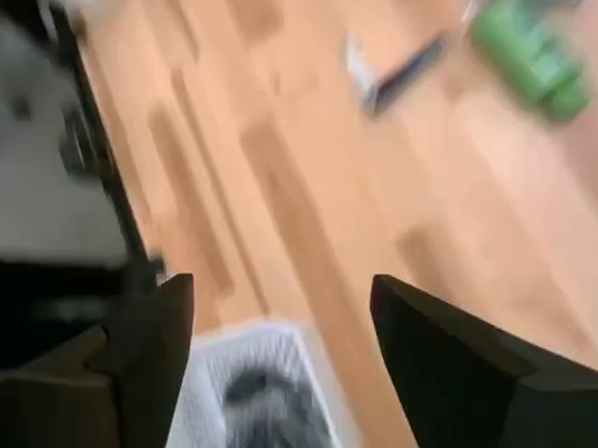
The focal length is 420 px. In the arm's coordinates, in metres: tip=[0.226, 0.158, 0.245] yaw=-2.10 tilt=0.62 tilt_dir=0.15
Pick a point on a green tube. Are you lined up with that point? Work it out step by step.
Green tube: at (520, 45)
Spot straight below the gripper: (385, 275)
Offset right in the image ≈ 0.101 m
Offset up in the image ≈ 0.166 m
Image right, in the arm's axes = (cos(yaw), sin(yaw)) = (cos(-2.10), sin(-2.10)) = (-0.505, -0.863)
Image up, in the arm's axes = (-sin(yaw), cos(yaw)) = (0.863, -0.505)
Move = offset right × image right + offset up × image up = 0.101 × (-0.505, -0.863) + 0.166 × (0.863, -0.505) = (0.092, -0.171) m
Target = tip + move = (0.226, 0.158) + (0.092, -0.171) = (0.318, -0.013) m
Distance to move = √(0.092² + (-0.171)²) = 0.194 m
Lined up (within 0.02 m)? 0.194 ≥ 0.02, so no
